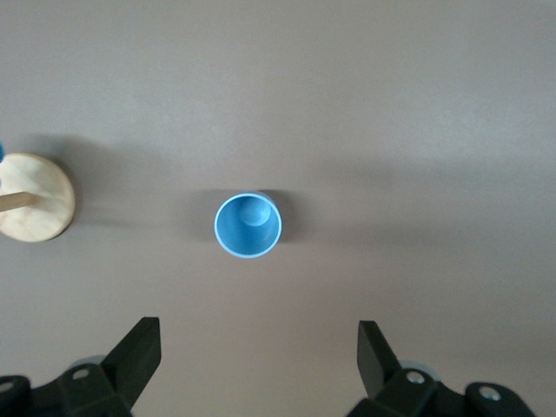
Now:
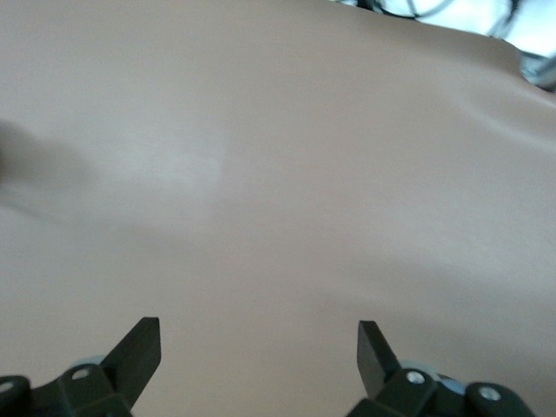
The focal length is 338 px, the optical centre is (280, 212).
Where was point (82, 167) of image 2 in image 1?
[165, 164]
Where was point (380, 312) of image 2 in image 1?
[492, 229]
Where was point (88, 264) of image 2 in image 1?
[200, 258]
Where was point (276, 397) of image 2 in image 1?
[409, 328]
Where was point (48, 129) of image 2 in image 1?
[114, 132]
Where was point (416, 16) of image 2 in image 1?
out of view
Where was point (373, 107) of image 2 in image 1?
[457, 23]
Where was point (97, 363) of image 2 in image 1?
on the gripper
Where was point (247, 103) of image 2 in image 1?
[322, 52]
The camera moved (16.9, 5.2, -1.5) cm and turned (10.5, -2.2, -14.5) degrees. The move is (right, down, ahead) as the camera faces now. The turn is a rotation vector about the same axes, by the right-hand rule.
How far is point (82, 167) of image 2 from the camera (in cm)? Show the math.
Match in image 1: (165, 164)
Lens distortion: small
Without the rotation = (165, 164) rotated by (-10.5, 2.2, 14.5) degrees = (188, 201)
Shift in x = 188 - 82 = 106 px
Pixels from centre = 188 - 280 = -92 px
Depth = (focal length * move right - pixels from centre * move ahead) / shift = (338 * 16.9 - (-92) * (-1.5)) / 106 = (5712.2 - 138) / 106 = 5574.2 / 106 = 52.6 cm
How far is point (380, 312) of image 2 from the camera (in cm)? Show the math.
Match in image 1: (492, 229)
Lens distortion: small
Without the rotation = (492, 229) rotated by (-10.5, 2.2, 14.5) degrees = (500, 352)
Shift in x = 500 - 380 = 120 px
Pixels from centre = 500 - 280 = 220 px
Depth = (focal length * move right - pixels from centre * move ahead) / shift = (338 * 16.9 - 220 * (-1.5)) / 120 = (5712.2 - (-330)) / 120 = 6042.2 / 120 = 50.4 cm
